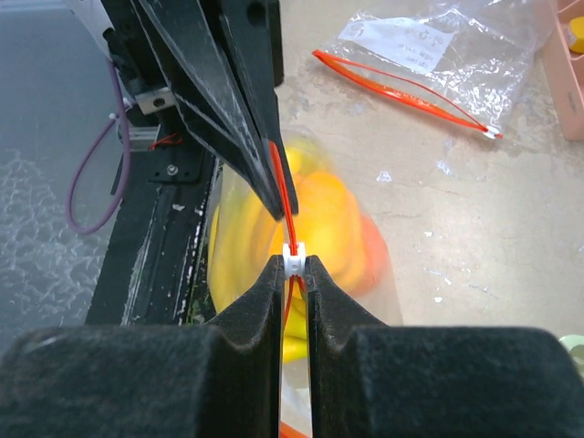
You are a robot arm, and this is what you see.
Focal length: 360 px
Prompt: I want to know how far the white slider located at (292, 260) is from the spot at (405, 287). Give it in cm.
Response: About 25.9 cm

Prompt: Which one is more distant from the lens: the spot at (165, 239) or the white slider located at (292, 260)?
Response: The spot at (165, 239)

Prompt: What is the depth separation between the spot at (258, 319) and the spot at (405, 287), the farther of the two? Give it in cm.
Response: About 28.8 cm

Prompt: The spot at (531, 172) from the spot at (397, 191), distance? Give it in cm.
Response: About 15.2 cm

Prompt: distance from camera to the spot at (365, 52)? Give it in cm.
Response: About 47.3 cm

Prompt: What's the distance to the spot at (423, 166) from the camera position? Give it in cm.
Response: About 42.3 cm

Prompt: Does the gap between the lens and the spot at (397, 191) exceed 80 cm? (yes/no)
Response: No

Prompt: Estimate the distance between the camera and the spot at (531, 172). Give it in cm.
Response: About 40.2 cm

